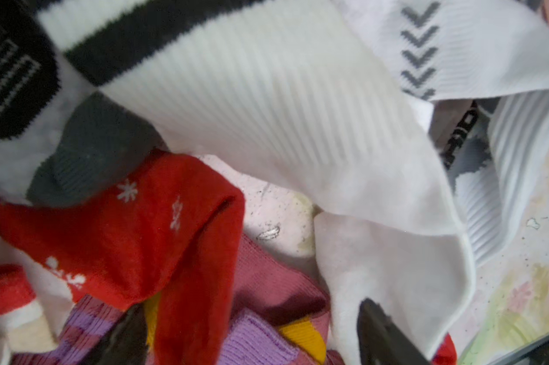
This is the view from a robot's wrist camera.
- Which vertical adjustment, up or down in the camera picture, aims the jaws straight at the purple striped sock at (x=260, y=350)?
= down
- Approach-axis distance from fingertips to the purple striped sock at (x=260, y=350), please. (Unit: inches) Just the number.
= 1.6
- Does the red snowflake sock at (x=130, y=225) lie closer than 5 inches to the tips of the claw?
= Yep
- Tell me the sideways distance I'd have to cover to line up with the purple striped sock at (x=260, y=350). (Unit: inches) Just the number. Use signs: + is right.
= 0.2
